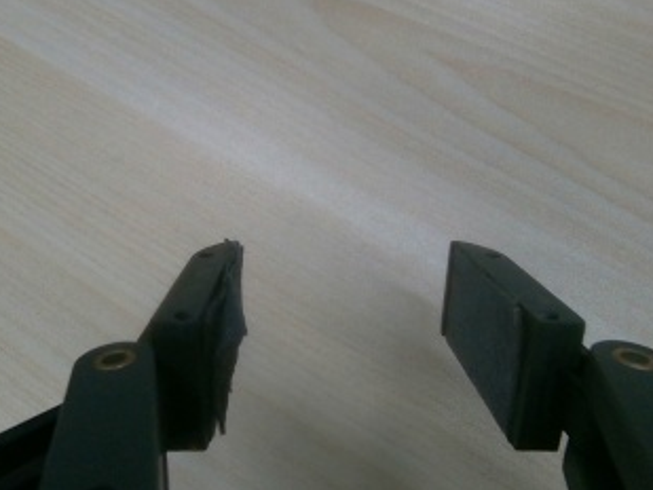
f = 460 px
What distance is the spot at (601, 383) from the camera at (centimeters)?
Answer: About 6.5 centimeters from the camera.
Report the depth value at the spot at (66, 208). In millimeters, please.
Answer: I'd estimate 143 millimeters.
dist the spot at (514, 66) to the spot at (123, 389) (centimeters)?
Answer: Just about 14.7 centimeters.
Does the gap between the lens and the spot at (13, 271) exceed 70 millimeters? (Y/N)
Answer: Y
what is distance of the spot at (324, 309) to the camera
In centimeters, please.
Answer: Close to 13.5 centimeters.
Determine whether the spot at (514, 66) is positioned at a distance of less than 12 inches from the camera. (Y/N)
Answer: Y
